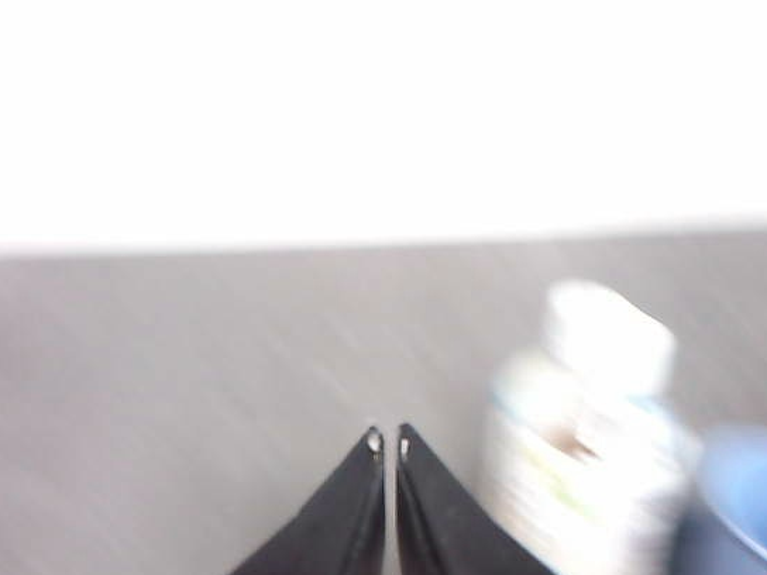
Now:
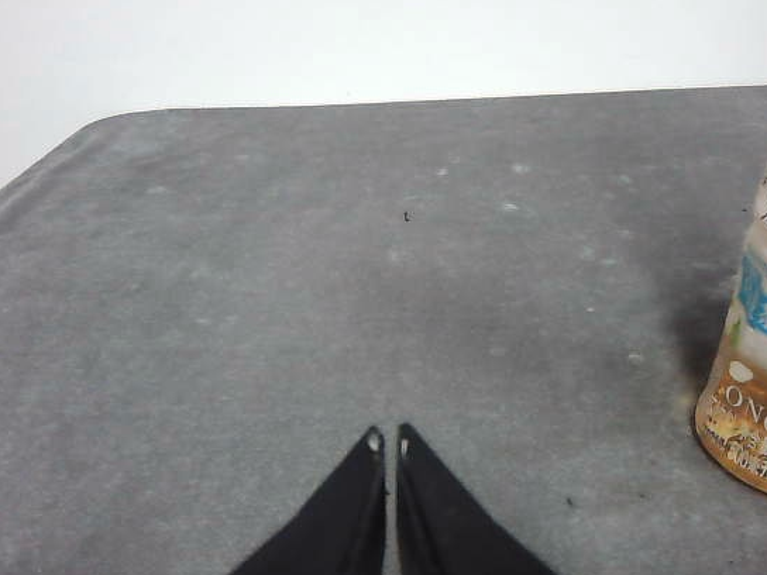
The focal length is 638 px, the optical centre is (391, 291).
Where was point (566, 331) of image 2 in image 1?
hidden
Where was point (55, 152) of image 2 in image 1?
out of view
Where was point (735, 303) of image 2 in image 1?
hidden
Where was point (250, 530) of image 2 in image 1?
out of view
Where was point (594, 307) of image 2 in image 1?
hidden
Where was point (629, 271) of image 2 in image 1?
hidden
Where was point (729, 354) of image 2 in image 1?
out of view
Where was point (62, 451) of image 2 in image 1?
out of view
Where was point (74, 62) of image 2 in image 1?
out of view
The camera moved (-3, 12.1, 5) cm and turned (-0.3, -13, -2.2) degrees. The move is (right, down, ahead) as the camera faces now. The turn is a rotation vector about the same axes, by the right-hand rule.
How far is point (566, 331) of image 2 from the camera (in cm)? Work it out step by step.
Match in image 1: hidden, so can't triangulate
Depth ≈ 34.2 cm
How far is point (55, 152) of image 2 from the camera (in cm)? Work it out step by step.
Match in image 1: out of view, so can't triangulate
Depth ≈ 62.5 cm
